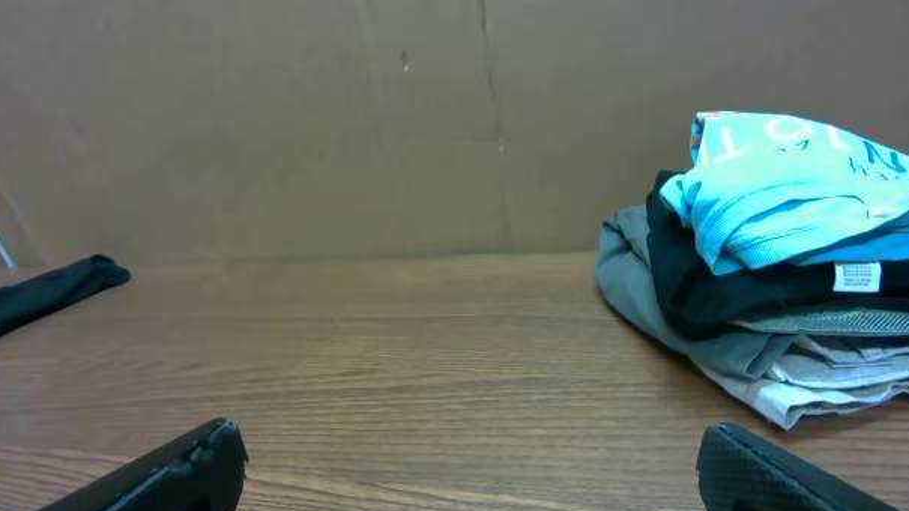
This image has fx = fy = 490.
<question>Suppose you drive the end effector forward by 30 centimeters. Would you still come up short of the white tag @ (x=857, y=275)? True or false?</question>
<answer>false</answer>
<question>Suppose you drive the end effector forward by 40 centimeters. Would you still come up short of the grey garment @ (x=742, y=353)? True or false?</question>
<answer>false</answer>
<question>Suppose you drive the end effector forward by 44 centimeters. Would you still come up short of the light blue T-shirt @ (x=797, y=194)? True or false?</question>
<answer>false</answer>
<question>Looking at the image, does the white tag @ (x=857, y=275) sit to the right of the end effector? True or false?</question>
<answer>true</answer>
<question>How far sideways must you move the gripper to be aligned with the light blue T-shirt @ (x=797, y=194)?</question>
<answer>right: 21.5 centimeters</answer>
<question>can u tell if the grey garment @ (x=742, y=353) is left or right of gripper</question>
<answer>right</answer>
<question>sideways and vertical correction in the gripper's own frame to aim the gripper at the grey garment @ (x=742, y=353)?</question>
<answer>right: 18.2 centimeters, down: 11.6 centimeters</answer>
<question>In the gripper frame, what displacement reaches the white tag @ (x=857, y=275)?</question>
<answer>right: 23.8 centimeters, down: 5.7 centimeters, forward: 20.0 centimeters</answer>
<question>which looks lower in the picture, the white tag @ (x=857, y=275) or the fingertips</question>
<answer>the fingertips</answer>
